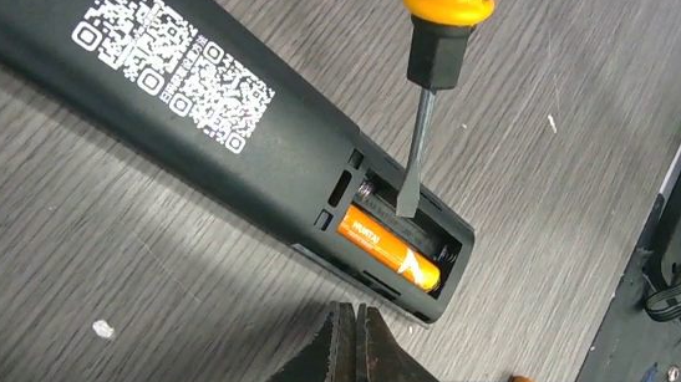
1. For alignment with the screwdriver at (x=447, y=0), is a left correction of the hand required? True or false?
False.
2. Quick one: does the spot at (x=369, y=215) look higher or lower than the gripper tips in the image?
Higher.
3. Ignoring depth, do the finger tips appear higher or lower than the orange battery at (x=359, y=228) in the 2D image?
Lower.
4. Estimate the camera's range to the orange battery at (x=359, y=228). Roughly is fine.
About 6 inches.
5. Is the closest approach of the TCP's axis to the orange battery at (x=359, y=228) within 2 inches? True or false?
True.
